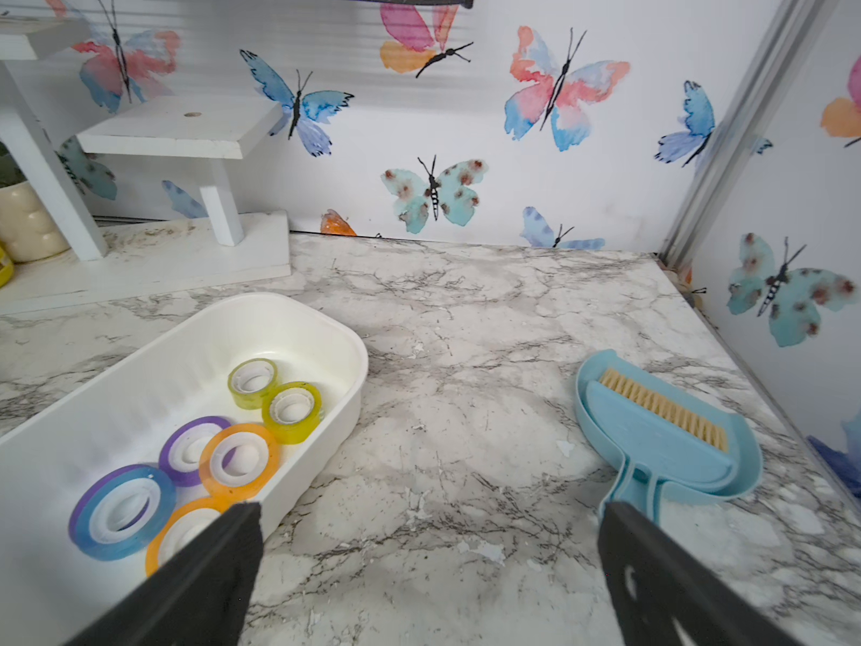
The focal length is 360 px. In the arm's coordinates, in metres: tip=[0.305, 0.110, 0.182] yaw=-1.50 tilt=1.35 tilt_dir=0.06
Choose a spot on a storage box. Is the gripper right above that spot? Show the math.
Storage box: at (288, 329)
Where the gripper would land: below the image
Error right in the image ≈ -0.121 m
Error up in the image ≈ 0.211 m
Image right, in the arm's axes = (cos(yaw), sin(yaw)) = (cos(-1.50), sin(-1.50)) = (0.071, -0.997)
Image up, in the arm's axes = (-sin(yaw), cos(yaw)) = (0.997, 0.071)
Move = error right * image right + error up * image up = -0.121 * (0.071, -0.997) + 0.211 * (0.997, 0.071) = (0.202, 0.136) m
Target = tip + move = (0.305, 0.110) + (0.202, 0.136) = (0.507, 0.246) m
Length of the move = sqrt(0.202^2 + 0.136^2) = 0.244 m
Lined up (within 0.02 m)? 0.244 >= 0.02, so no
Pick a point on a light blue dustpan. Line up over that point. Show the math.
Light blue dustpan: at (668, 442)
Where the gripper would land: below the image
Error right in the image ≈ 0.205 m
Error up in the image ≈ 0.130 m
Image right, in the arm's axes = (cos(yaw), sin(yaw)) = (cos(-1.50), sin(-1.50)) = (0.071, -0.997)
Image up, in the arm's axes = (-sin(yaw), cos(yaw)) = (0.997, 0.071)
Move = error right * image right + error up * image up = 0.205 * (0.071, -0.997) + 0.130 * (0.997, 0.071) = (0.144, -0.195) m
Target = tip + move = (0.305, 0.110) + (0.144, -0.195) = (0.449, -0.085) m
Length of the move = sqrt(0.144^2 + (-0.195)^2) = 0.242 m
Lined up before the move (within 0.02 m)? 0.242 >= 0.02, so no
